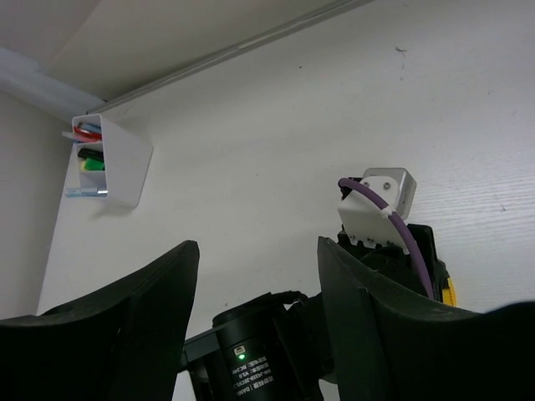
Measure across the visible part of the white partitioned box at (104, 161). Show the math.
Physical span: about 15.1 cm
Edge pixels: (95, 198), (115, 124)
Span in the image = sqrt((115 - 95)^2 + (198 - 124)^2) = 77 px
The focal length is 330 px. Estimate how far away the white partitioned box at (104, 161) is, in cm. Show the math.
Distance = focal length * physical span / span in the image = 330 * 15.1 / 77 = 64.7 cm
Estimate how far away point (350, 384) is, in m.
0.092
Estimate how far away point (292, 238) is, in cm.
49.6
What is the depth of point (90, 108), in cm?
92.2
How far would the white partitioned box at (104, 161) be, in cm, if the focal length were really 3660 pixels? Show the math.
Distance = focal length * physical span / span in the image = 3660 * 15.1 / 77 = 717.7 cm
